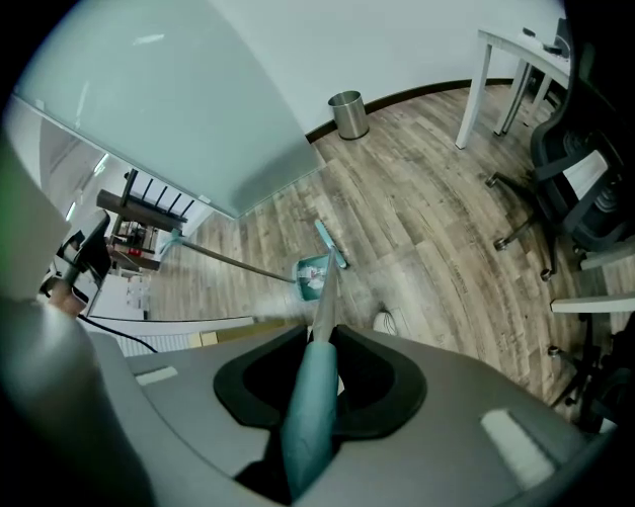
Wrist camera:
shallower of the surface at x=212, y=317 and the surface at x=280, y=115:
The surface at x=280, y=115
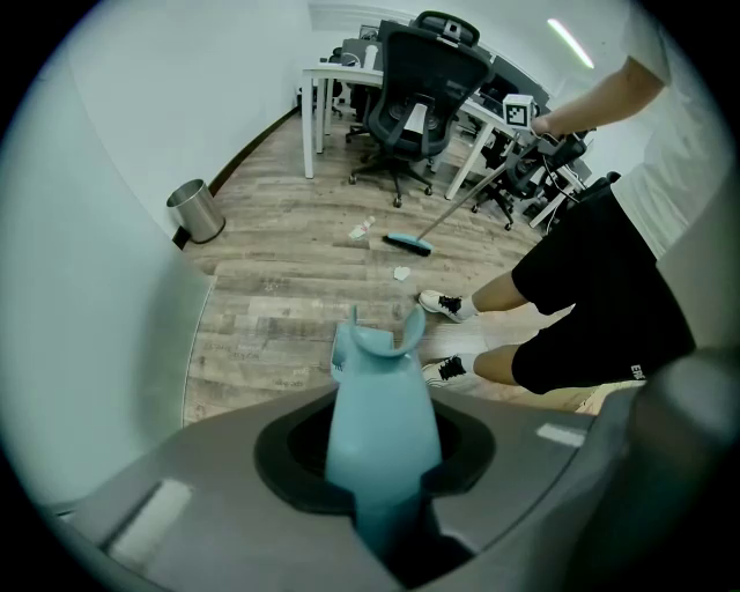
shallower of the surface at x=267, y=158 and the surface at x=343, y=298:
The surface at x=343, y=298
